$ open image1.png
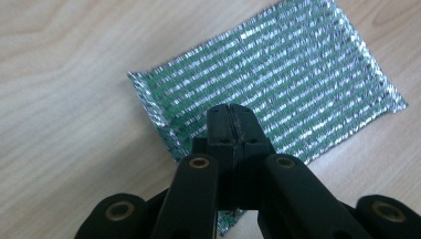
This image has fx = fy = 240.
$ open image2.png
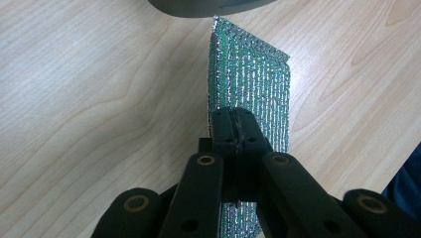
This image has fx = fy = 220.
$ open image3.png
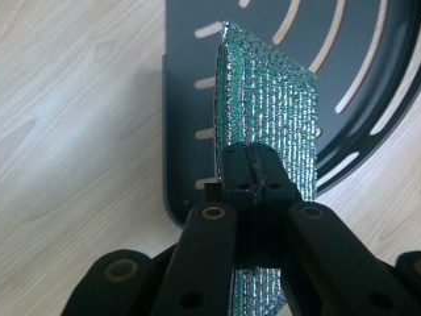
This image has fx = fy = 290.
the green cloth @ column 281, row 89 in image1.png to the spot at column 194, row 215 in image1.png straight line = 10.7 centimeters
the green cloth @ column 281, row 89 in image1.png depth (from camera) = 14.2 centimeters
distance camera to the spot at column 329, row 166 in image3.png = 24.1 centimeters
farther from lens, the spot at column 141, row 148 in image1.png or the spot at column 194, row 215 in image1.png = the spot at column 141, row 148 in image1.png
